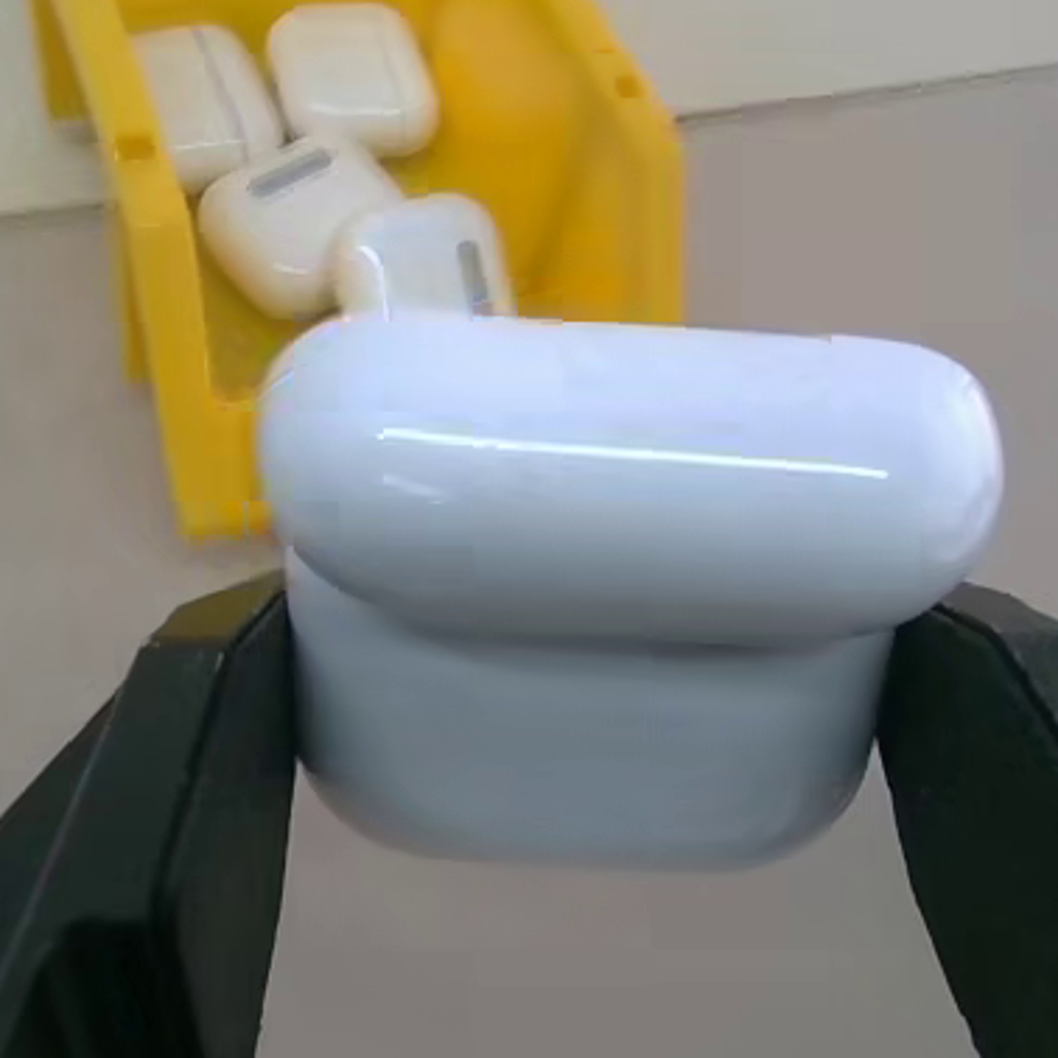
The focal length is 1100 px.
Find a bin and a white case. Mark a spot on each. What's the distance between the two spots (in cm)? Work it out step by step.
Bin: pixel (149, 295), depth ≈ 21.1 cm
White case: pixel (631, 575), depth ≈ 7.2 cm
Offset across the image ≈ 8.9 cm
Depth offset = 21.1 - 7.2 = 13.9 cm
Distance = √(offset across the image² + depth offset²) = √(8.9² + 13.9²) = 16.5 cm
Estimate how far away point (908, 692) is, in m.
0.089
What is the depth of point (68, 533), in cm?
26.0
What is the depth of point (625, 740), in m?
0.084
